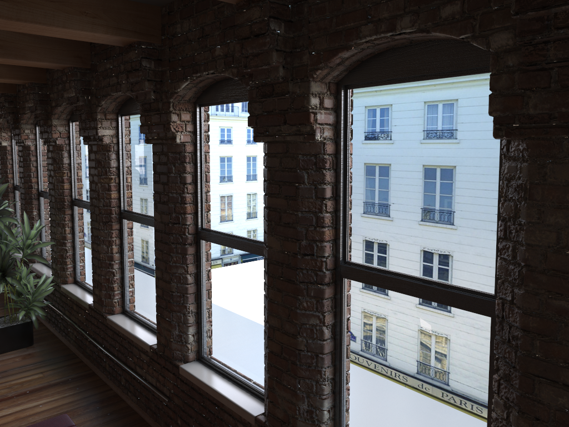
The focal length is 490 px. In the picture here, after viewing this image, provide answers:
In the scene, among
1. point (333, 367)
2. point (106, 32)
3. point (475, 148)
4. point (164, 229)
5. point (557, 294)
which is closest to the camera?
point (557, 294)

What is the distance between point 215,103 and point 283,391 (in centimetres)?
198

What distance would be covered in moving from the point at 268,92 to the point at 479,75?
1091mm

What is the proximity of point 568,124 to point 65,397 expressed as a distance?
15.8ft

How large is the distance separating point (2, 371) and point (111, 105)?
3.08 metres

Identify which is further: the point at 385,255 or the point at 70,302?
the point at 70,302

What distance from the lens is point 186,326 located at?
3814 millimetres

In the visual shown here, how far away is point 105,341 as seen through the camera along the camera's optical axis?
4.96 metres

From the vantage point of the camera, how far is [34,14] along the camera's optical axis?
307 cm

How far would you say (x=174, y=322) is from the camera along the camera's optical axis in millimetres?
3858

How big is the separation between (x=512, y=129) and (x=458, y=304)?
0.81 m

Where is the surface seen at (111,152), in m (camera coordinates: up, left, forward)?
(0.38, 1.69, 4.82)

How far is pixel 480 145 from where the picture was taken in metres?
2.07

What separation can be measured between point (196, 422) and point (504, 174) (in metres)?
2.92

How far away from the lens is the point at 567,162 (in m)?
1.64

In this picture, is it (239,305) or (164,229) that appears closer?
(239,305)

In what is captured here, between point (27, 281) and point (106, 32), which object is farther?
point (27, 281)

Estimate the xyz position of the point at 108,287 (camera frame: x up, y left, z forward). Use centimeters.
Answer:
(-97, 177, 494)

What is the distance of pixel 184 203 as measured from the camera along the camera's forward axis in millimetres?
3734

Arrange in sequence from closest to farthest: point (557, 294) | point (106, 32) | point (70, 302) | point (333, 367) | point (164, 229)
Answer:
1. point (557, 294)
2. point (333, 367)
3. point (106, 32)
4. point (164, 229)
5. point (70, 302)

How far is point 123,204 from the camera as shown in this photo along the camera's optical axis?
16.0 feet

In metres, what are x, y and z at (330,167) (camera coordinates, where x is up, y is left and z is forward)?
(0.13, -0.24, 2.62)

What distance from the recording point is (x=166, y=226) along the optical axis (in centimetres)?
383
